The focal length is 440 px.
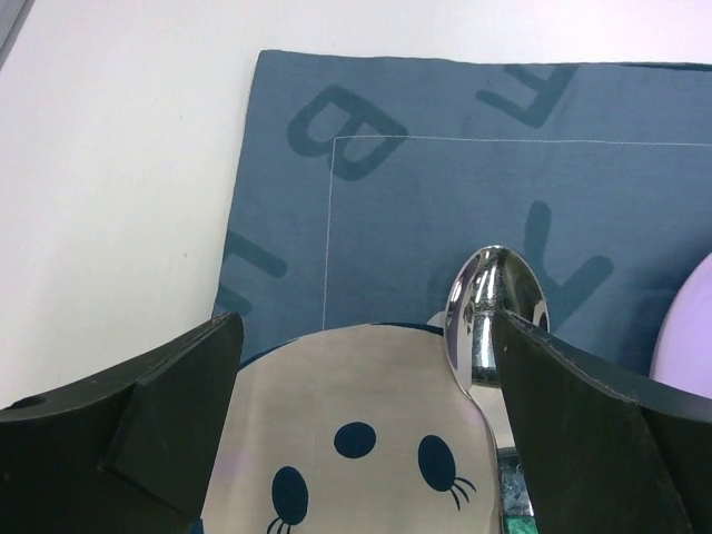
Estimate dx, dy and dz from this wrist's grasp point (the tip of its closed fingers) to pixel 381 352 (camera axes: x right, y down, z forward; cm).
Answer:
(0.7, 1.6, 3.0)

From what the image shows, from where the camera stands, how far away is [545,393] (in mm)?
104

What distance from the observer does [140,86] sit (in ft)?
0.790

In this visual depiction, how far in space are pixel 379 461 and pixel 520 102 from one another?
0.616 feet

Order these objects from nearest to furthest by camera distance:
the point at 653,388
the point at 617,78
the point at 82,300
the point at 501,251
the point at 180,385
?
the point at 653,388 → the point at 180,385 → the point at 501,251 → the point at 82,300 → the point at 617,78

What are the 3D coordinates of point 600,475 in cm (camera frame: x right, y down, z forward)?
(4.4, 3.9, 8.0)

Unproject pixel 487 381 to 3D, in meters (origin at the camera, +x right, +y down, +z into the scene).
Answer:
(0.048, 0.043, 0.164)

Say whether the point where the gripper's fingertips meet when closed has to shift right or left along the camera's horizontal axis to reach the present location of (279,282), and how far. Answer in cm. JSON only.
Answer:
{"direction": "left", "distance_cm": 3.7}

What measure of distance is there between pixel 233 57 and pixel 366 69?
78 millimetres

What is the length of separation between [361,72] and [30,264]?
19.1 cm

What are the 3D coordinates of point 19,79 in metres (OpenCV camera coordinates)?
(-0.195, -0.107, 0.246)

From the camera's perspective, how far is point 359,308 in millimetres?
187

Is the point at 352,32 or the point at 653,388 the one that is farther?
the point at 352,32

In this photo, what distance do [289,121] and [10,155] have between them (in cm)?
14.8

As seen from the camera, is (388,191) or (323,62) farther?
(323,62)

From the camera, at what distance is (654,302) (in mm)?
184

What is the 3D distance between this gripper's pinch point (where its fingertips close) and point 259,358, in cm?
5.6

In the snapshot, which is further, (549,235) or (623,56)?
(623,56)

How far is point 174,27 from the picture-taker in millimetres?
258

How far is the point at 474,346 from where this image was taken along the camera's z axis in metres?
0.165

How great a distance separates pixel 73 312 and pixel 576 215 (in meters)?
0.232

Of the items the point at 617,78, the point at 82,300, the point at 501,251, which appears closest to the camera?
the point at 501,251

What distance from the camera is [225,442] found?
0.167 metres

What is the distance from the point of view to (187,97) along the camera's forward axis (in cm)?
23.6

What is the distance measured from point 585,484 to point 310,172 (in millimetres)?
171

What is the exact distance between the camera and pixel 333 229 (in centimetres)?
20.2

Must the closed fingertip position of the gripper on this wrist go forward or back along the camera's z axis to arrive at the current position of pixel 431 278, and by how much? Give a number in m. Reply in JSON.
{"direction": "forward", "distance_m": 0.042}
